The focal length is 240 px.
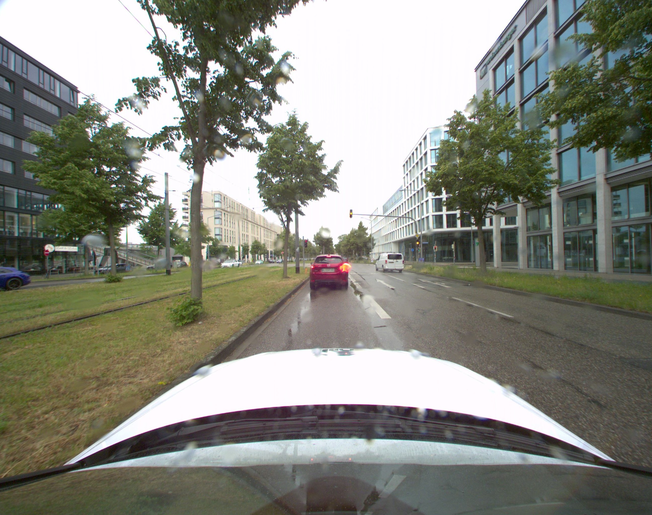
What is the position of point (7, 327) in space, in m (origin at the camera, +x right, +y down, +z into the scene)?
(-7.06, 1.54, 5.33)

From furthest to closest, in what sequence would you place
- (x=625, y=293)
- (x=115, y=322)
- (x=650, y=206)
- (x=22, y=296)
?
(x=650, y=206) > (x=22, y=296) > (x=625, y=293) > (x=115, y=322)

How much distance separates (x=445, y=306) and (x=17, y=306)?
538 inches

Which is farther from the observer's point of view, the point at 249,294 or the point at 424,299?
the point at 249,294

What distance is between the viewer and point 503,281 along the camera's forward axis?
11717 millimetres

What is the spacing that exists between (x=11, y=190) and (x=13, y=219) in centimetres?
526

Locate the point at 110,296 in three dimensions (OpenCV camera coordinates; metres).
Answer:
(-8.75, 1.58, 9.68)

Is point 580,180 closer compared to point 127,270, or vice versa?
point 580,180

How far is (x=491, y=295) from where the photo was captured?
362 inches

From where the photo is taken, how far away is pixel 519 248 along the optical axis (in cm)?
2612

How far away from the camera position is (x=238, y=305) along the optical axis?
23.2 feet

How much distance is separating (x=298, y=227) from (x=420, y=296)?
13211 mm

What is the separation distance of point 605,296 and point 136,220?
2398 centimetres

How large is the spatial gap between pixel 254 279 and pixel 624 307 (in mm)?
16344

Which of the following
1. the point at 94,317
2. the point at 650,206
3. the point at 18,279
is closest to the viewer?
the point at 94,317

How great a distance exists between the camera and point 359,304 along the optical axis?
784 cm

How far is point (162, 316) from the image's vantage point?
6122 mm

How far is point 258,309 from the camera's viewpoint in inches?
251

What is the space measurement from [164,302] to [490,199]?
17.0 meters

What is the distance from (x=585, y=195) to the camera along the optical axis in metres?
22.3

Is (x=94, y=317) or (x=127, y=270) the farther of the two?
(x=127, y=270)

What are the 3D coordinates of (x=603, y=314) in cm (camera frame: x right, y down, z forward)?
(697, 146, 623)

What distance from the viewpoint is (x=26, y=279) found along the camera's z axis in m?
15.2
